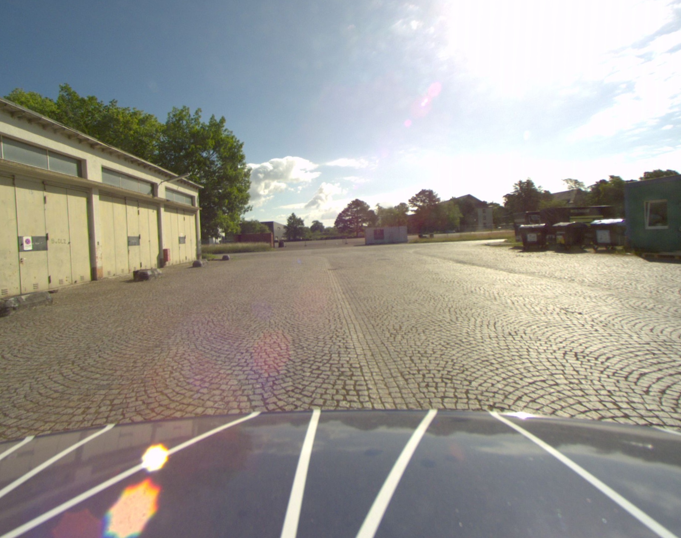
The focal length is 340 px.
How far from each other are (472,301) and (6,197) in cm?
1301

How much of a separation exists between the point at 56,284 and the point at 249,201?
22498mm

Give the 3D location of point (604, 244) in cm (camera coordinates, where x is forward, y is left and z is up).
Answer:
(1736, -1254, 123)

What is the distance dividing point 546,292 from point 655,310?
7.46 ft

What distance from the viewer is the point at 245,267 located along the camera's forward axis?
18687 millimetres

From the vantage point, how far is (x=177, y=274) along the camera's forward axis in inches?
635

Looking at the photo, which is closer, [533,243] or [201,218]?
[533,243]

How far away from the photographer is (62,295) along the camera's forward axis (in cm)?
1072

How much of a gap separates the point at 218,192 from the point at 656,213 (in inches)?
1100

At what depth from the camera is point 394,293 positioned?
9.42 metres

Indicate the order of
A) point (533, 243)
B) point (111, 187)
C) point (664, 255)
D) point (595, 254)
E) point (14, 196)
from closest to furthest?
point (14, 196), point (664, 255), point (111, 187), point (595, 254), point (533, 243)

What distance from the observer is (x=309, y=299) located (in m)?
9.14

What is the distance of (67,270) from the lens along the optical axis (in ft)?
38.3

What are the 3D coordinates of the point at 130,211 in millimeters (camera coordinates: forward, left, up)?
(15802, 10237, 2751)

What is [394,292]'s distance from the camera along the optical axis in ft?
31.8

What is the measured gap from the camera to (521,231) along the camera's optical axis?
2081cm

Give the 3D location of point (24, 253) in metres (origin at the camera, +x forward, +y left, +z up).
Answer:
(9.94, 9.77, 0.48)

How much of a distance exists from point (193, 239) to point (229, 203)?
642 centimetres

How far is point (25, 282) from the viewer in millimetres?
9988

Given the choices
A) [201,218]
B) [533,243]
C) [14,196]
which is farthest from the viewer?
[201,218]

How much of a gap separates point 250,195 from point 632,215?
2748 centimetres

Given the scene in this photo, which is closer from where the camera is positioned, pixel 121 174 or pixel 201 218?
pixel 121 174

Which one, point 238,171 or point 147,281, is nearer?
point 147,281
